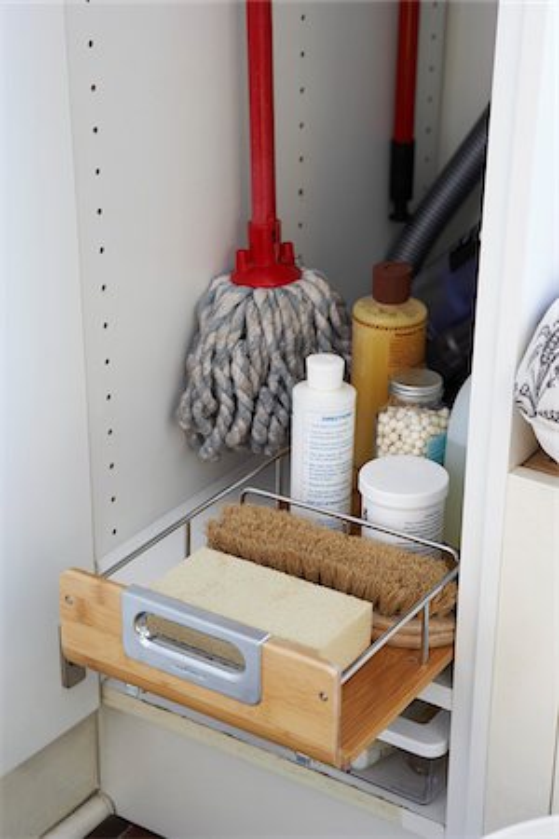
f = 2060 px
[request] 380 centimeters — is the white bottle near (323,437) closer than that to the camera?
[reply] Yes
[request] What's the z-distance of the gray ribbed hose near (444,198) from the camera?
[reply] Roughly 216 centimeters from the viewpoint.
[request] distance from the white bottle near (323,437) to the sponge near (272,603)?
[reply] Roughly 19 centimeters.
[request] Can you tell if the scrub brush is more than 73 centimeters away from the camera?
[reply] Yes
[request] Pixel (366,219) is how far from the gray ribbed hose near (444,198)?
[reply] About 10 centimeters apart.
